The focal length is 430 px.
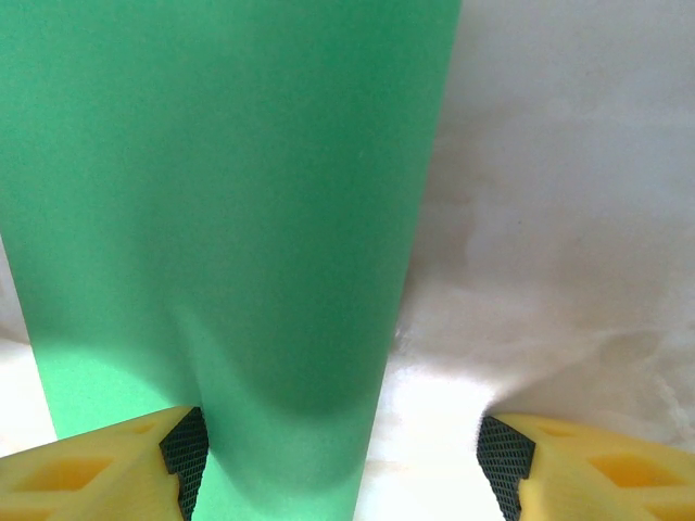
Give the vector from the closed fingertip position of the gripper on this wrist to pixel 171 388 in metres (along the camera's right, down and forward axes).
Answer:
(-0.042, -0.007, 0.005)

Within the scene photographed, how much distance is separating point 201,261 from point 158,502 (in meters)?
0.043

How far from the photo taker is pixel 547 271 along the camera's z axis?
73 mm

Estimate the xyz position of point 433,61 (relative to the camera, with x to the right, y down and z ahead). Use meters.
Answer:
(0.012, -0.030, 0.062)

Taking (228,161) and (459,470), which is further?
(459,470)

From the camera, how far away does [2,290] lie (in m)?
0.102

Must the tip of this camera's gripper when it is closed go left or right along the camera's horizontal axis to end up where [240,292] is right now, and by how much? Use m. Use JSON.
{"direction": "left", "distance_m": 0.021}

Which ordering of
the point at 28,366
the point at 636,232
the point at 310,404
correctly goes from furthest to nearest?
the point at 28,366, the point at 310,404, the point at 636,232

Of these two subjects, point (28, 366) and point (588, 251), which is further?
point (28, 366)

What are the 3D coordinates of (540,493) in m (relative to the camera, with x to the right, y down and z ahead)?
(0.033, 0.039, 0.072)

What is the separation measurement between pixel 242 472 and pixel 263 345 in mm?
38

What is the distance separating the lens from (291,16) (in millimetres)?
60

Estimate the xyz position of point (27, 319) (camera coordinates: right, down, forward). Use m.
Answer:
(-0.078, 0.013, 0.103)

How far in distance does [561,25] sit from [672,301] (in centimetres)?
4.8

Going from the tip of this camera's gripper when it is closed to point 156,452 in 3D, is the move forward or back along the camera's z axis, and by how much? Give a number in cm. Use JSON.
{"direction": "back", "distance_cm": 2.1}

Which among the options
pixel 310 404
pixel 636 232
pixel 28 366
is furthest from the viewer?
pixel 28 366

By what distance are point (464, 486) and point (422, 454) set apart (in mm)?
13

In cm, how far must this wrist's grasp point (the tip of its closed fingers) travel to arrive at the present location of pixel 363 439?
0.6

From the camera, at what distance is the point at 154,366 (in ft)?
0.319

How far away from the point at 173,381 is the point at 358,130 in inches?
2.78

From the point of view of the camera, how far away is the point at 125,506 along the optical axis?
6.3 cm

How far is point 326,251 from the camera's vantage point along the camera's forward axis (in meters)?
0.074

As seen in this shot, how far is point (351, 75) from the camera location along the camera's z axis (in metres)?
0.062

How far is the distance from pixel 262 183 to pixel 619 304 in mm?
65

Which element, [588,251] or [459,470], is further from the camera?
[459,470]

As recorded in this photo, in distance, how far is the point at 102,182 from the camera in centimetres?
8.0

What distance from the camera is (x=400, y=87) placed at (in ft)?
0.204
